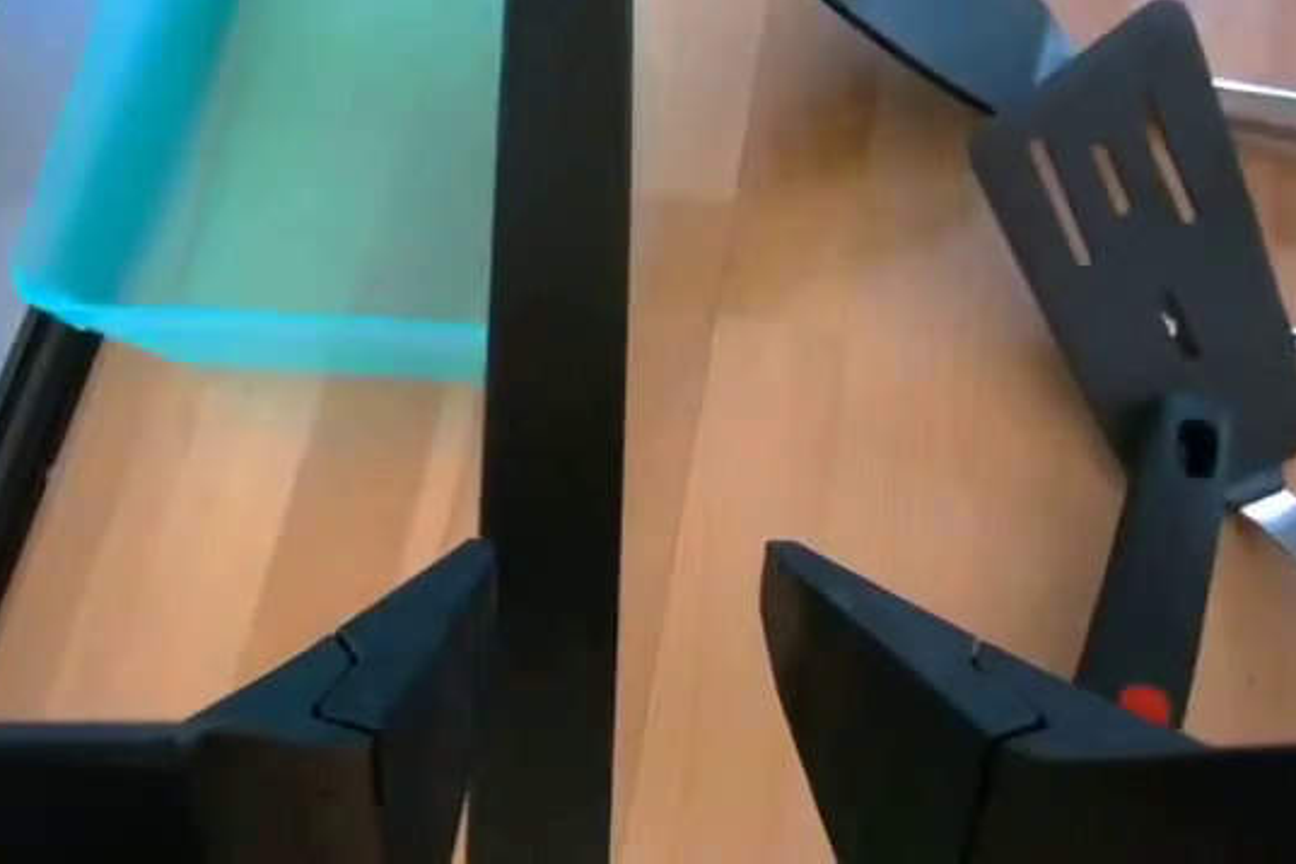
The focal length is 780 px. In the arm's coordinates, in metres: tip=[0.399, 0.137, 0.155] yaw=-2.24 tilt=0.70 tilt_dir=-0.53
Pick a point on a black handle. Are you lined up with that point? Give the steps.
Black handle: pixel (1145, 623)
Spot straight below the gripper: (629, 588)
Error right in the image ~ 0.138 m
Error up in the image ~ 0.005 m (measured parallel to the ground, though from here the point appears below the landing spot)
Image right, in the arm's axes = (cos(yaw), sin(yaw)) = (cos(-2.24), sin(-2.24)) = (-0.620, -0.784)
Image up, in the arm's axes = (-sin(yaw), cos(yaw)) = (0.784, -0.620)
Move = error right * image right + error up * image up = 0.138 * (-0.620, -0.784) + 0.005 * (0.784, -0.620) = (-0.082, -0.111) m
Goal = tip + move = (0.399, 0.137) + (-0.082, -0.111) = (0.317, 0.026) m
Length of the move = sqrt((-0.082)**2 + (-0.111)**2) = 0.138 m
Lined up (within 0.02 m)? 0.138 >= 0.02, so no
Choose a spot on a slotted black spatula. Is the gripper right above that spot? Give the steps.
Slotted black spatula: pixel (1104, 160)
Spot straight below the gripper: (629, 588)
Error right in the image ~ 0.155 m
Error up in the image ~ 0.149 m
Image right, in the arm's axes = (cos(yaw), sin(yaw)) = (cos(-2.24), sin(-2.24)) = (-0.620, -0.784)
Image up, in the arm's axes = (-sin(yaw), cos(yaw)) = (0.784, -0.620)
Move = error right * image right + error up * image up = 0.155 * (-0.620, -0.784) + 0.149 * (0.784, -0.620) = (0.021, -0.214) m
Goal = tip + move = (0.399, 0.137) + (0.021, -0.214) = (0.420, -0.077) m
Length of the move = sqrt(0.021**2 + (-0.214)**2) = 0.215 m
Lined up (within 0.02 m)? 0.215 >= 0.02, so no
